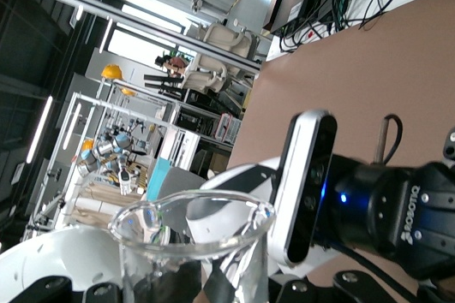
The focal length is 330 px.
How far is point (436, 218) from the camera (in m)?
0.208
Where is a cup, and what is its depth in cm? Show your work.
Position in the image: (193, 246)
Edges: (122, 264), (266, 264)
Size in the image = 266 - 122 = 144 px
Actual size ~ 4.4 cm
Depth = focal length * actual size / size in the image = 330 * 4.4 / 144 = 10.1 cm
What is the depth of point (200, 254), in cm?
9.1
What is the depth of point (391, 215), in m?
0.238
